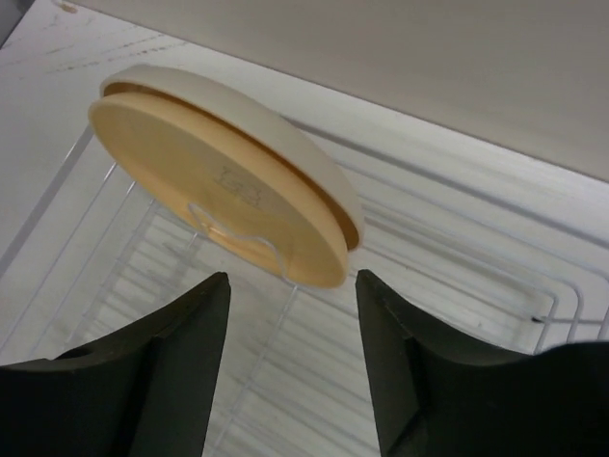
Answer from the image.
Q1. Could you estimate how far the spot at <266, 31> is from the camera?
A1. 14.2 in

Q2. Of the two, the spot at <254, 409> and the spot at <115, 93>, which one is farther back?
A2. the spot at <254, 409>

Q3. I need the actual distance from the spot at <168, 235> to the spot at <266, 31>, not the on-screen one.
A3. 8.7 in

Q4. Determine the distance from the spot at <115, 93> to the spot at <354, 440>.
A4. 11.9 in

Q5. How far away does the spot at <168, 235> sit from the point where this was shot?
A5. 14.8 in

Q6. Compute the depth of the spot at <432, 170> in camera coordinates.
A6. 14.0 in

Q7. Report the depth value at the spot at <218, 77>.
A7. 16.2 in

